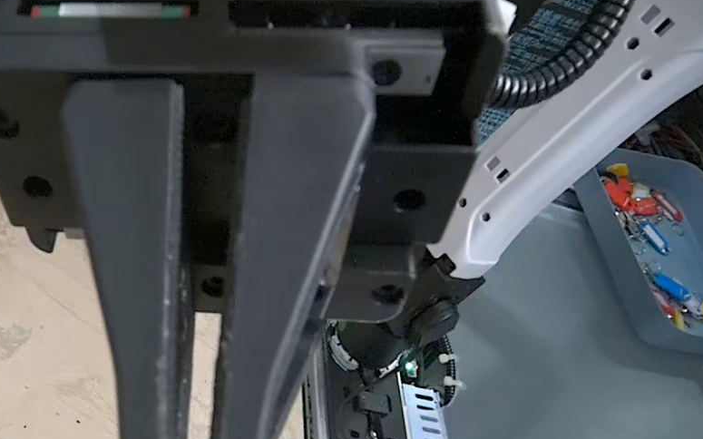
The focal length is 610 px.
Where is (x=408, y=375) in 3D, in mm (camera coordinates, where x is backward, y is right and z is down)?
(-602, 48, 142)

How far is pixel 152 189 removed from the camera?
9.8cm

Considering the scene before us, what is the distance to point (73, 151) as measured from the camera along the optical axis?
0.098m

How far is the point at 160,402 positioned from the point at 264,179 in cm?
3.8

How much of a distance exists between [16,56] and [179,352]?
0.061 m

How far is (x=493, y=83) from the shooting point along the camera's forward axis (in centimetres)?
13.4

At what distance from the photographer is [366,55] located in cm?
12.3

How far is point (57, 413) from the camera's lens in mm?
401

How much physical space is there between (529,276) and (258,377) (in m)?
0.728

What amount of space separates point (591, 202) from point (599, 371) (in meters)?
0.244

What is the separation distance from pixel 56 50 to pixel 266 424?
7.4 centimetres

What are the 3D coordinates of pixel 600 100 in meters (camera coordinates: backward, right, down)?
(-0.423, 0.135, -0.059)

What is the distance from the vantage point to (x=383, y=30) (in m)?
0.128

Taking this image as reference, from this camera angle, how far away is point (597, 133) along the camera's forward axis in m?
0.428

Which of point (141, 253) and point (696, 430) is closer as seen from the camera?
point (141, 253)

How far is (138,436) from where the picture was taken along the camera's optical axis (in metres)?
0.083

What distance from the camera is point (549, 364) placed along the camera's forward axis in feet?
2.302

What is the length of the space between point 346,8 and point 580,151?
1.104 feet

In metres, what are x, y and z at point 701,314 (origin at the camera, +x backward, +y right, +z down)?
(-0.856, 0.395, 0.117)
